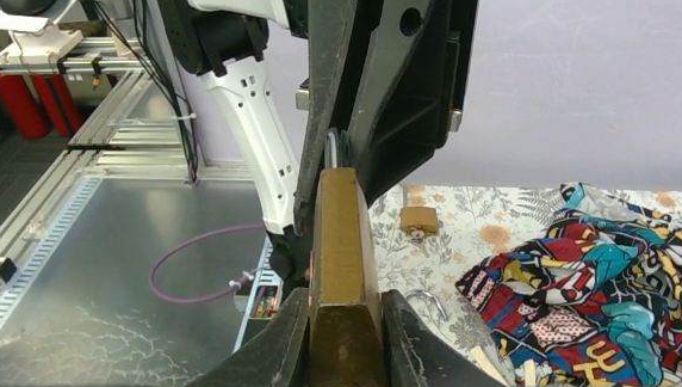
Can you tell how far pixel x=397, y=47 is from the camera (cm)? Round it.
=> 19
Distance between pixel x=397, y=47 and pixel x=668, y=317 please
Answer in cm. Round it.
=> 58
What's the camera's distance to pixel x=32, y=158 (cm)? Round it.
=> 257
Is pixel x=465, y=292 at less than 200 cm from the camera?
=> yes
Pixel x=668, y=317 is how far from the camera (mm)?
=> 589
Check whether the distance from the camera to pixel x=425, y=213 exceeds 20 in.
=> yes
